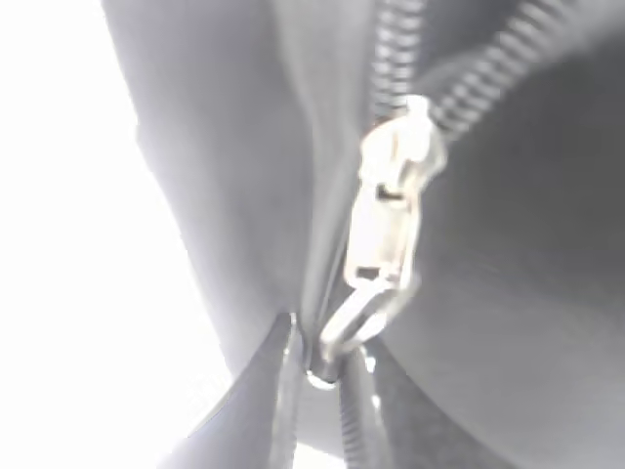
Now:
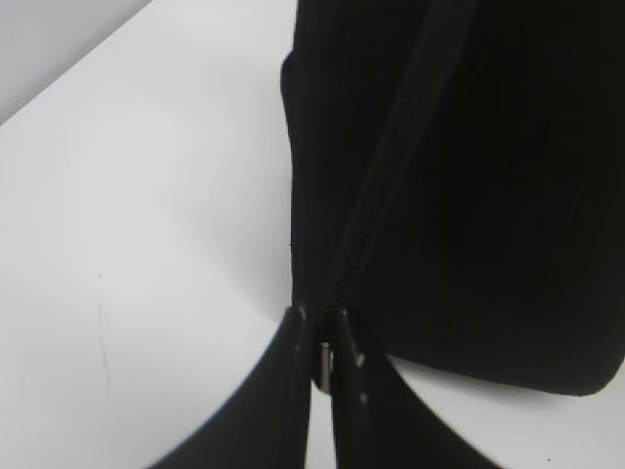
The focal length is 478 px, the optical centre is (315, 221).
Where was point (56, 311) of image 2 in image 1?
out of view
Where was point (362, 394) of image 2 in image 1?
on the gripper
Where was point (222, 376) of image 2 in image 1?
out of view
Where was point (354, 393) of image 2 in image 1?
on the gripper
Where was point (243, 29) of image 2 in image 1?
out of view
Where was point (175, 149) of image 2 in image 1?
out of view
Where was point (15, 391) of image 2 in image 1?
out of view
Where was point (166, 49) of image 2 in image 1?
out of view
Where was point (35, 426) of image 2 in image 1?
out of view
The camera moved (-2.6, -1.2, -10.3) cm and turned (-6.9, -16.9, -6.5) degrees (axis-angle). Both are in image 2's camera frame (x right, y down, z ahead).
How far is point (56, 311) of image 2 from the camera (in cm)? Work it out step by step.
Match in image 1: out of view, so can't triangulate
Estimated depth ≈ 26.8 cm
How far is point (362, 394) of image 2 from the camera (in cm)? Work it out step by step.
Match in image 1: it moves with the camera, so can't triangulate
Estimated depth ≈ 8.1 cm
